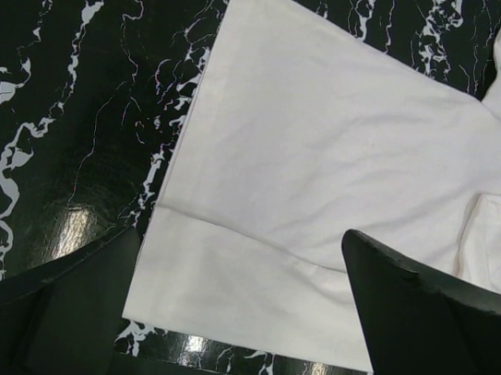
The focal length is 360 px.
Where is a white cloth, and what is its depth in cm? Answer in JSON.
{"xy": [314, 138], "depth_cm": 39.9}
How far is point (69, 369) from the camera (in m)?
0.092
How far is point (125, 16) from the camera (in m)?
0.356
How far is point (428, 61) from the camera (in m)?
0.459
